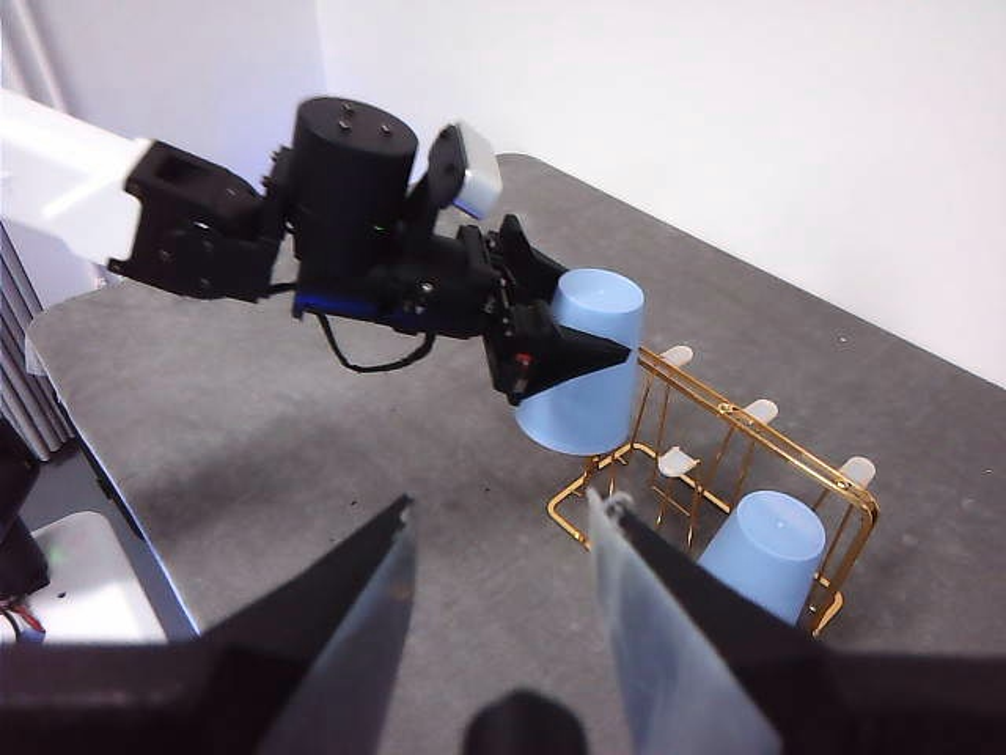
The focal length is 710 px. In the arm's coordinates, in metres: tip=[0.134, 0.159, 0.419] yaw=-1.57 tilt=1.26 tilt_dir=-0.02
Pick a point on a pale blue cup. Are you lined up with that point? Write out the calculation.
Pale blue cup: at (766, 549)
Where the gripper would land if lowered vertically: below the image
Error right in the image ≈ 0.171 m
Error up in the image ≈ 0.195 m
Image right, in the arm's axes = (cos(yaw), sin(yaw)) = (cos(-1.57), sin(-1.57)) = (0.001, -1.000)
Image up, in the arm's axes = (-sin(yaw), cos(yaw)) = (1.000, 0.001)
Move = error right × image right + error up × image up = 0.171 × (0.001, -1.000) + 0.195 × (1.000, 0.001) = (0.195, -0.171) m
Goal = tip + move = (0.134, 0.159) + (0.195, -0.171) = (0.329, -0.012) m
Distance to move = √(0.195² + (-0.171)²) = 0.259 m
Lined up (within 0.02 m)? 0.259 ≥ 0.02, so no
